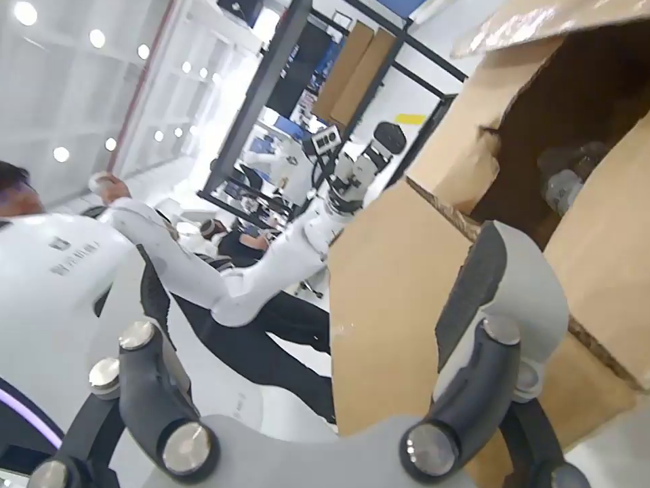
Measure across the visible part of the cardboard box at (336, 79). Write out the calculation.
True size ~ 30.4 cm
Edge pixels: (317, 116), (366, 25)
Size in pixels = sqrt((366 - 317)**2 + (116 - 25)**2) = 103 px
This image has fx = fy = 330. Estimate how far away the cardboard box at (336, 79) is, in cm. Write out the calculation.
Depth = focal length * true size / size in pixels = 330 * 30.4 / 103 = 97.4 cm
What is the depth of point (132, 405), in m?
0.065
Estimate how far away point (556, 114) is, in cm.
32.4
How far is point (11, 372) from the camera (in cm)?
27.7
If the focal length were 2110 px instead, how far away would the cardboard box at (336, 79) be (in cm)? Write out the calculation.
Depth = focal length * true size / size in pixels = 2110 * 30.4 / 103 = 622.8 cm
